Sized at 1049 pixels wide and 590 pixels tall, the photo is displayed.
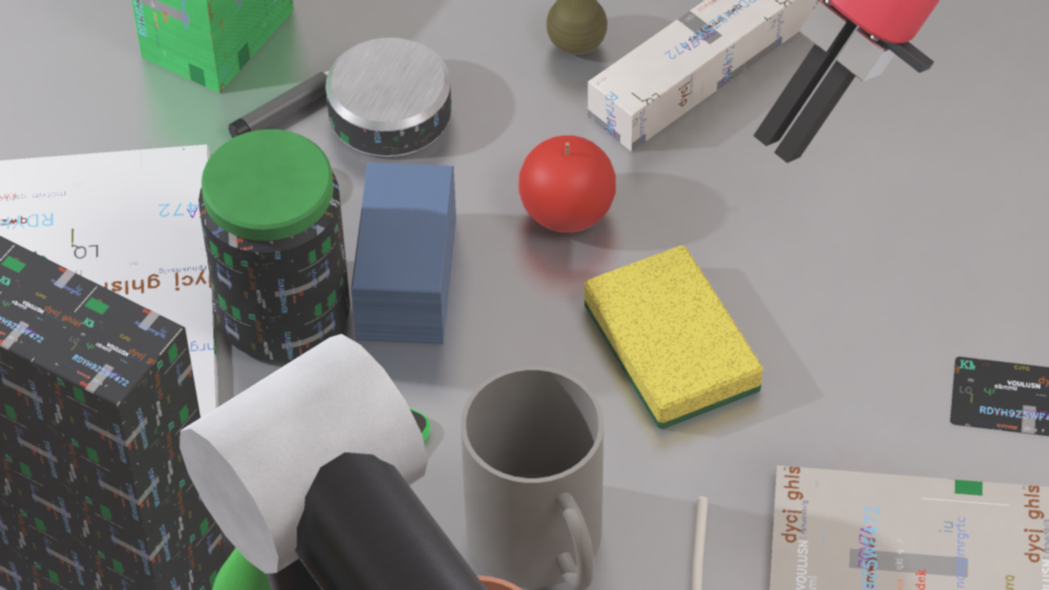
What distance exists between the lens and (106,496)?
5.156 feet

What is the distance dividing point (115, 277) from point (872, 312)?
0.50m

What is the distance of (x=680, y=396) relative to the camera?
180.1 centimetres

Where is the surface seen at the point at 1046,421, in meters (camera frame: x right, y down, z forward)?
(0.330, 0.080, 1.815)

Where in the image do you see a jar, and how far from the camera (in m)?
(274, 244), 1.757 m

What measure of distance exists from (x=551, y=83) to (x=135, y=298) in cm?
33.5

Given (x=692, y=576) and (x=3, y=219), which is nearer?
(x=692, y=576)

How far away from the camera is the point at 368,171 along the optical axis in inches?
73.88

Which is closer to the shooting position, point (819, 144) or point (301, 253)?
point (301, 253)

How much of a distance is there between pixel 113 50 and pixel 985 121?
24.02 inches

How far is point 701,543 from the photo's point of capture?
175.5 centimetres

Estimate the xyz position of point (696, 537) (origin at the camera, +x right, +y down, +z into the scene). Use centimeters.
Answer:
(10.5, 14.9, 175.8)

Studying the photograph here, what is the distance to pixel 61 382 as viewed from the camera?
150.1 cm

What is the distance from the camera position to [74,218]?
191.4 centimetres

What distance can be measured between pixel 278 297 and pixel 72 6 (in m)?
0.37

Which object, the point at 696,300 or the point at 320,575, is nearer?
the point at 320,575

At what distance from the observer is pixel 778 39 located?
2010 millimetres

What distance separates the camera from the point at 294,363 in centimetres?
113.2

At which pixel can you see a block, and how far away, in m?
(404, 253), 1.834 m
